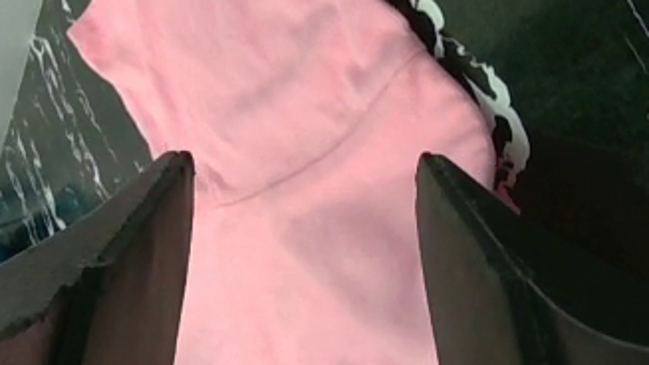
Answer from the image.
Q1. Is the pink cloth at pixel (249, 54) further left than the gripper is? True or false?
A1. true

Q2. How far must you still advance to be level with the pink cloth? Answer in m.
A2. Estimated 0.103 m.

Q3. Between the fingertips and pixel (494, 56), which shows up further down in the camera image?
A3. The fingertips are further down in the camera image.

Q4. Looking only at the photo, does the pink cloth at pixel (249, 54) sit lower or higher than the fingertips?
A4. In the photo, the pink cloth at pixel (249, 54) appears higher than the fingertips.

